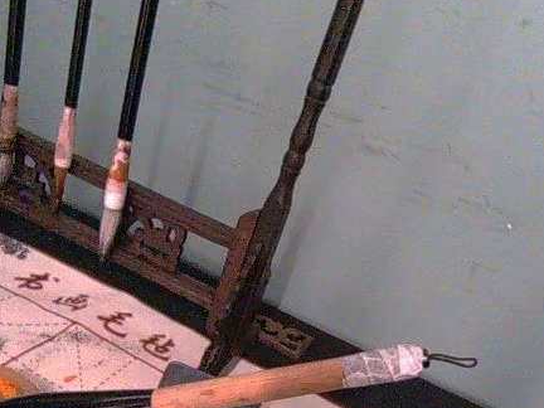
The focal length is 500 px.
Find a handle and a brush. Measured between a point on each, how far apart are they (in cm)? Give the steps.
Handle: at (396, 364), depth ≈ 20.5 cm
Brush: at (116, 189), depth ≈ 30.4 cm
Difference in the image plane ≈ 18.4 cm
Depth difference = 30.4 - 20.5 = 9.9 cm
Total distance = √(difference in the image plane² + depth difference²) = √(18.4² + 9.9²) = 20.9 cm
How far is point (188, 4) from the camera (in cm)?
39.3
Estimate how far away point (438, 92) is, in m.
0.36
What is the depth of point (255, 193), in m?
0.43
